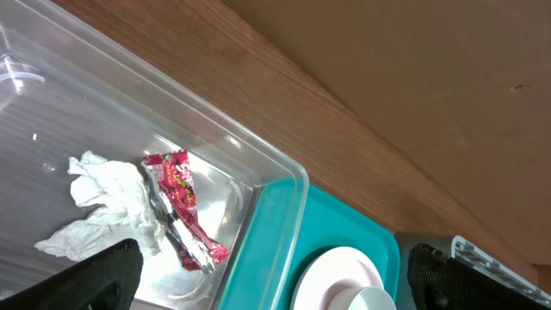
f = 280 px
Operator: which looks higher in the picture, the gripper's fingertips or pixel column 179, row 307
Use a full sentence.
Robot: The gripper's fingertips are higher in the picture.
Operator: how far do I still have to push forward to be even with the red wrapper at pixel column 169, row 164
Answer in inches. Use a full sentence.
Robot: Projected onto the approach axis, the distance from the fingertips to the red wrapper at pixel column 169, row 164 comes to 7.5 inches.
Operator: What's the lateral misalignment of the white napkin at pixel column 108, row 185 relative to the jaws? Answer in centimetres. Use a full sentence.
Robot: Measured left/right from the fingertips, the white napkin at pixel column 108, row 185 sits 16.2 centimetres left.
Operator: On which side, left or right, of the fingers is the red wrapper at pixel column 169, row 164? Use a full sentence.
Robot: The lateral correction needed for the red wrapper at pixel column 169, row 164 is to the left.
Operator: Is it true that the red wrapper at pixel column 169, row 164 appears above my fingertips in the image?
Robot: Yes.
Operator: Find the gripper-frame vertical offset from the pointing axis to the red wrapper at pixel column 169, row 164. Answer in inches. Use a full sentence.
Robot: The up/down offset of the red wrapper at pixel column 169, row 164 from the tool axis, in the tool frame, is 2.6 inches down.
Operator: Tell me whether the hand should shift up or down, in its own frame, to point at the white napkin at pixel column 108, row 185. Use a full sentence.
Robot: In the gripper's own frame, the vertical direction toward the white napkin at pixel column 108, row 185 is down.
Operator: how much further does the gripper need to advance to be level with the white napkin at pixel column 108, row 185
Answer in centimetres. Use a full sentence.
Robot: Only counting the approach direction, the white napkin at pixel column 108, row 185 is forward of the fingertip plane by 15.8 centimetres.
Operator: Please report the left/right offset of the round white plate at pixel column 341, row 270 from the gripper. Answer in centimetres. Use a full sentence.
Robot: In the left-right direction, the round white plate at pixel column 341, row 270 is displaced from the claw by 9.9 centimetres right.
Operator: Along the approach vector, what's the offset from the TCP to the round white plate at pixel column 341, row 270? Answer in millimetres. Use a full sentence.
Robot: The axial distance from the jaws to the round white plate at pixel column 341, row 270 is 232 millimetres.
